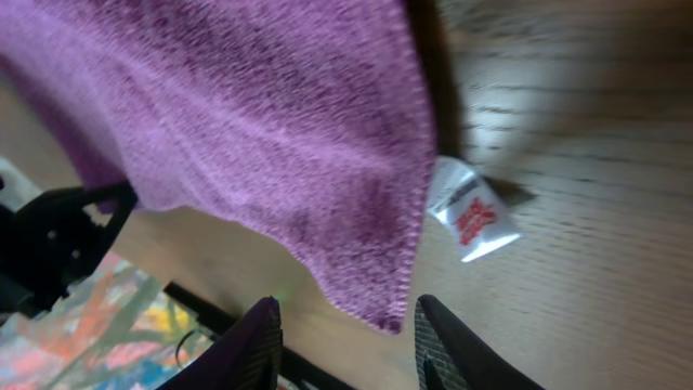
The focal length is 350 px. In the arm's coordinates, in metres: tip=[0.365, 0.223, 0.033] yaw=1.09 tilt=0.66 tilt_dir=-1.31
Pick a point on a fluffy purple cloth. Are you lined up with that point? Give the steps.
Fluffy purple cloth: at (244, 103)
Spot straight below the gripper: (364, 286)
Gap right in the picture ≈ -0.055 m
Gap up in the picture ≈ 0.031 m
Picture right, in the arm's axes = (cos(yaw), sin(yaw)) = (cos(1.09), sin(1.09)) = (0.462, 0.887)
Picture up, in the arm's axes = (-sin(yaw), cos(yaw)) = (-0.887, 0.462)
Move = gap right × picture right + gap up × picture up = -0.055 × (0.462, 0.887) + 0.031 × (-0.887, 0.462) = (-0.053, -0.034) m
Goal = tip + move = (0.365, 0.223) + (-0.053, -0.034) = (0.312, 0.189) m
Distance to move = √((-0.053)² + (-0.034)²) = 0.063 m
Lined up (within 0.02 m)? 0.063 ≥ 0.02, so no
